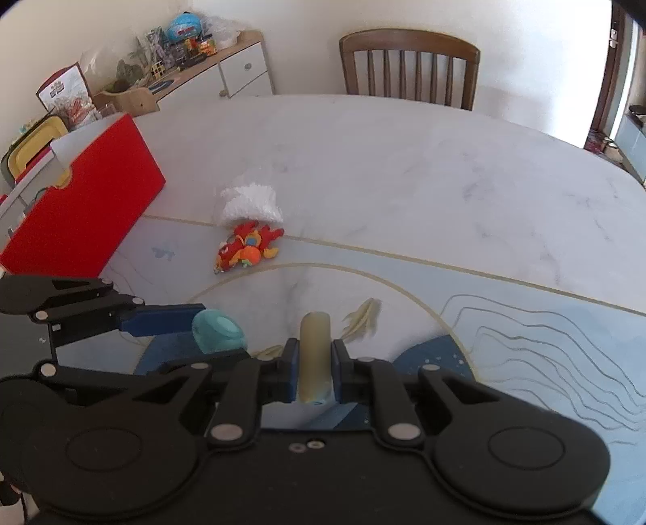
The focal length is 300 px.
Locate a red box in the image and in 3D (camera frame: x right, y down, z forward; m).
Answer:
[81, 202], at (-0.228, -0.071, 0.220)

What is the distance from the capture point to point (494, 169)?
0.871 ft

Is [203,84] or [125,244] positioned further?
[203,84]

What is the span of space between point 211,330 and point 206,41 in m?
1.027

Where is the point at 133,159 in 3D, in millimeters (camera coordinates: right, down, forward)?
(-201, -128, 270)

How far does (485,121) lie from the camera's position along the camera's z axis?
0.326m

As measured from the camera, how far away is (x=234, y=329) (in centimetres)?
16.6

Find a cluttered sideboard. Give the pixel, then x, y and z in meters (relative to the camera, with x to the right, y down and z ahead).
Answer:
(194, 69), at (-0.359, -0.608, 0.680)

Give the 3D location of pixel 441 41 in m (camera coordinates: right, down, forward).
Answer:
(0.380, -0.708, 0.646)

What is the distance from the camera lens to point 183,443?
5.0 centimetres

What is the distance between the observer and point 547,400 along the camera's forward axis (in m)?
0.137

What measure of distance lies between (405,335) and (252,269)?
4.88 inches

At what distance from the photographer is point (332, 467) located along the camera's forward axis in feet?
0.157

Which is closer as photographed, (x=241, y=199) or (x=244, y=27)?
(x=241, y=199)

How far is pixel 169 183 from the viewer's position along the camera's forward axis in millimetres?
330

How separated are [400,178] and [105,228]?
30.5 cm

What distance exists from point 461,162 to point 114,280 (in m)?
0.374

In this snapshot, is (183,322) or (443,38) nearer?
(183,322)

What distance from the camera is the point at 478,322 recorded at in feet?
0.585

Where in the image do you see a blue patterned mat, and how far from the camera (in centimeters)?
(525,343), 16.2 centimeters
